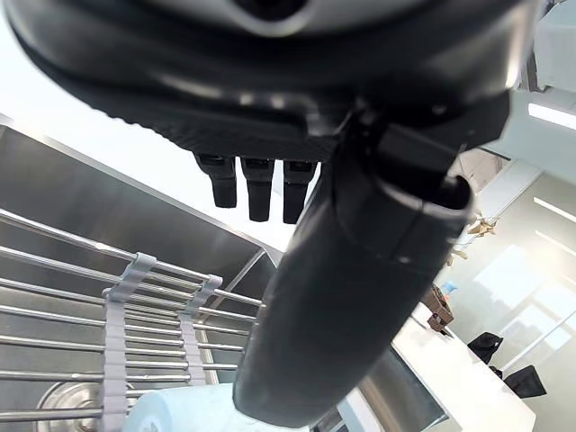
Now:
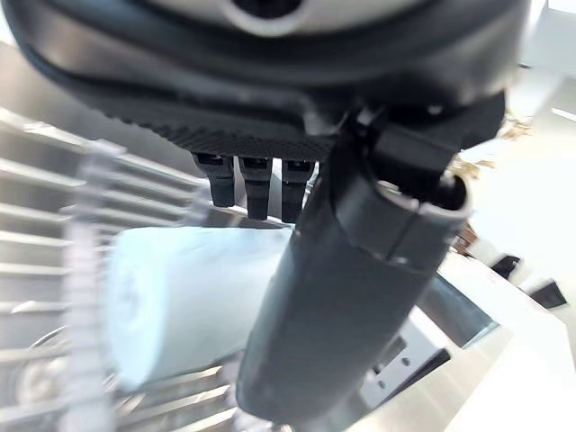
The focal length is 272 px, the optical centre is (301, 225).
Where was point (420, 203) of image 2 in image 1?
on the gripper
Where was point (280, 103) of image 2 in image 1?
on the gripper
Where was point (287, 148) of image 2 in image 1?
on the gripper
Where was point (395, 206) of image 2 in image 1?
on the gripper
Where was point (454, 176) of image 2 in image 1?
on the gripper
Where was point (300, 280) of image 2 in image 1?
on the gripper
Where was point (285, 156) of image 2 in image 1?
on the gripper
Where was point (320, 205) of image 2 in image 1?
on the gripper
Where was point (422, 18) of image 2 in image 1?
on the gripper
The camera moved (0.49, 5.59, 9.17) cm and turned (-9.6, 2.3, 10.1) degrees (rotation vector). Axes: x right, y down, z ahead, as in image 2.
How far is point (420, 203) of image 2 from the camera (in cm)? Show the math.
In image 1: it moves with the camera, so can't triangulate
Depth by eye ≈ 5.3 cm
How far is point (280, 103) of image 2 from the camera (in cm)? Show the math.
In image 1: it moves with the camera, so can't triangulate
Depth by eye ≈ 5.0 cm
